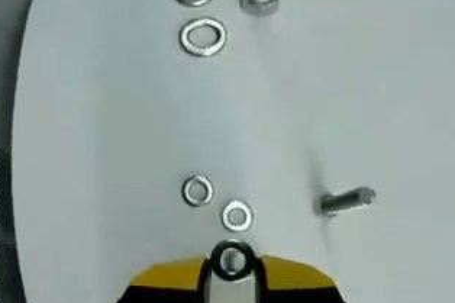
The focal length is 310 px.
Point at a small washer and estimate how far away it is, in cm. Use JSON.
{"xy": [202, 51], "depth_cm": 22.4}
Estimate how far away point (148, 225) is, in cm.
18.2
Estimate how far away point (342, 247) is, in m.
0.176
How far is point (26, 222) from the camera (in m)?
0.179
